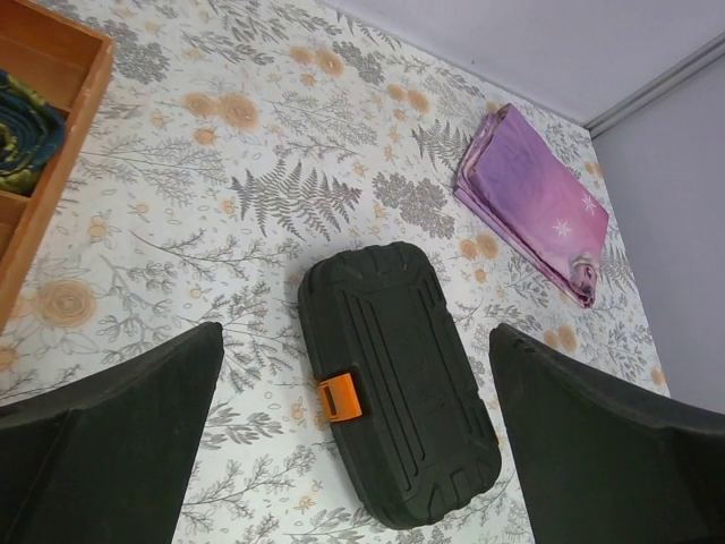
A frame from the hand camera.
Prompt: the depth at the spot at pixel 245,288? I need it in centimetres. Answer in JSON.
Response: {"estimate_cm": 41.2}

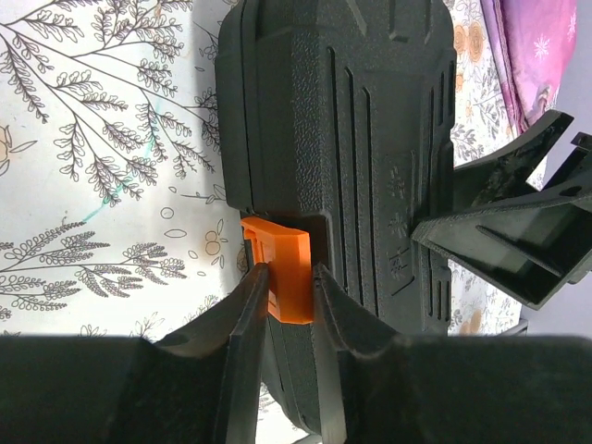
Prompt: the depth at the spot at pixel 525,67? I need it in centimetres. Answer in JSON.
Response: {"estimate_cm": 43.2}

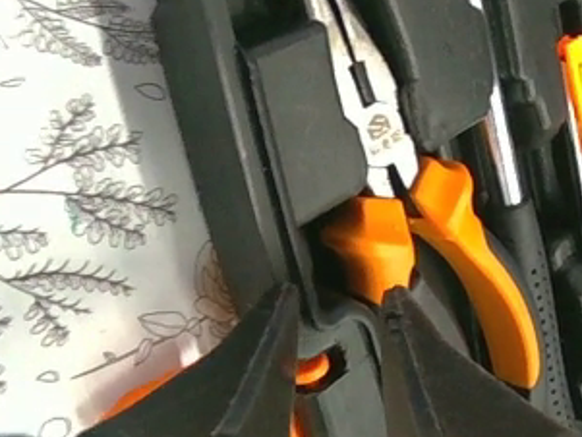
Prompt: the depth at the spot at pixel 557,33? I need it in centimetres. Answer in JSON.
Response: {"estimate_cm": 21.3}

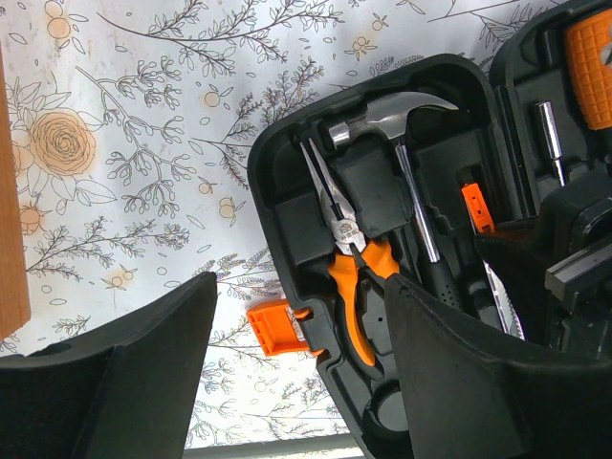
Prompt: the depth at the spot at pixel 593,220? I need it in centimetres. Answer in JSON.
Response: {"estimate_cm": 10.6}

